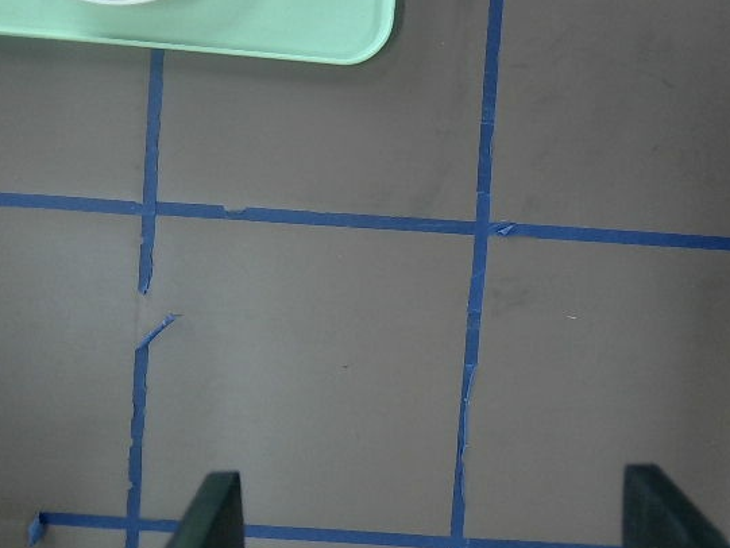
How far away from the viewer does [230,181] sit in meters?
0.457

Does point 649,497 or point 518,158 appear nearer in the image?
point 649,497

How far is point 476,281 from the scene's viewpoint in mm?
460

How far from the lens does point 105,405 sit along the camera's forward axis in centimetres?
47.2

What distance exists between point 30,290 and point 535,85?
1.306 ft

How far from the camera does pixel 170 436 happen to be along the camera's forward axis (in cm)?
47.3

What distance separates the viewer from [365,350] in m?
0.465

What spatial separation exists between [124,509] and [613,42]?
49.8 cm

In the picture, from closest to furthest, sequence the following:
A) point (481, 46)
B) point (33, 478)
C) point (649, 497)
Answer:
point (649, 497)
point (481, 46)
point (33, 478)

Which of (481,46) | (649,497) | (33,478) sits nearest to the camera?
(649,497)

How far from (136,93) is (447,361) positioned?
29.9 cm

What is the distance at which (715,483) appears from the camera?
468mm

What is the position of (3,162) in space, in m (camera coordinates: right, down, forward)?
(-0.263, -0.081, 0.459)

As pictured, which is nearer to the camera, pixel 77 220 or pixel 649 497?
pixel 649 497

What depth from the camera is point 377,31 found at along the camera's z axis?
44.4cm

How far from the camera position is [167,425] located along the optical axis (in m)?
0.472

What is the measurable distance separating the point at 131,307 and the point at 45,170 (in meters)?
0.117

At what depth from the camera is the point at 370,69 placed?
449 millimetres

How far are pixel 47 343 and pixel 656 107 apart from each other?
0.479 m

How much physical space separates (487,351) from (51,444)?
0.331 metres

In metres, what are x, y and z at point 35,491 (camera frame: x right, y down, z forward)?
(-0.246, 0.163, 0.478)

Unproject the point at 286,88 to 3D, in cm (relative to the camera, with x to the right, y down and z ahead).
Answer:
(-5.7, -13.4, 45.2)

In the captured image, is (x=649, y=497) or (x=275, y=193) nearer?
(x=649, y=497)
